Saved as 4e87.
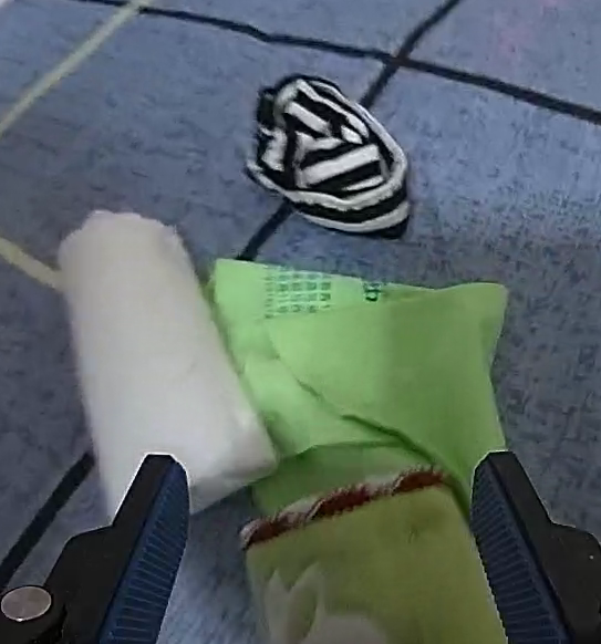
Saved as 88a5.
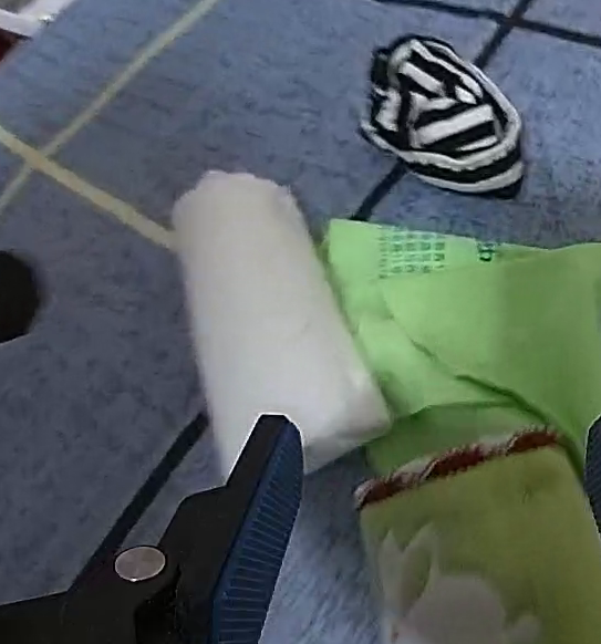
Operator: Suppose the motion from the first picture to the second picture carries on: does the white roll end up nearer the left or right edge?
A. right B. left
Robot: A
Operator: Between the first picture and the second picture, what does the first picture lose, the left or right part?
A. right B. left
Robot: B
